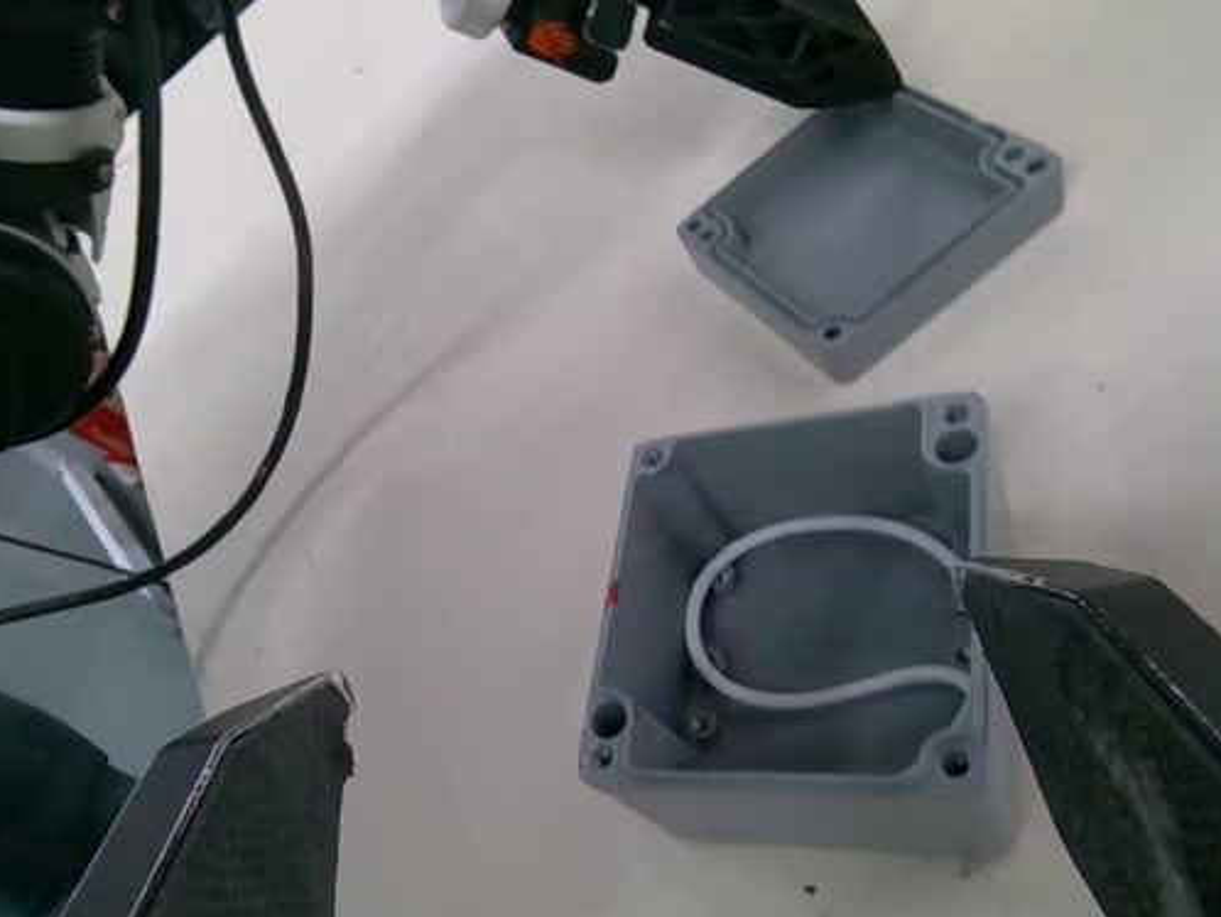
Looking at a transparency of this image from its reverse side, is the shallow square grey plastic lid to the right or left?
Left
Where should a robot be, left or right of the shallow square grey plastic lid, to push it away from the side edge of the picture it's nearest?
Right
